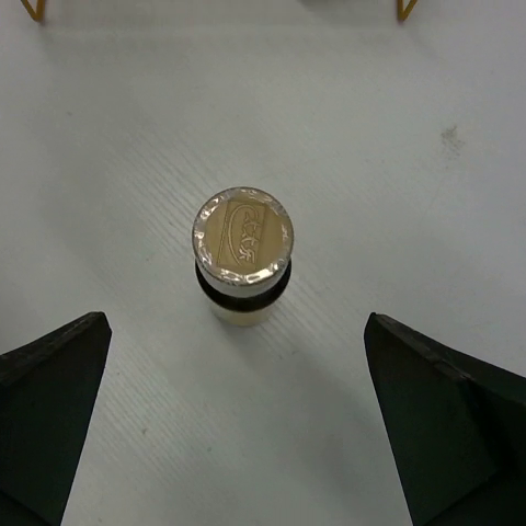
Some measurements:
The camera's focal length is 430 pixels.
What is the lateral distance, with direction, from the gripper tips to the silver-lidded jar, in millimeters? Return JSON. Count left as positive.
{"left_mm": -3}

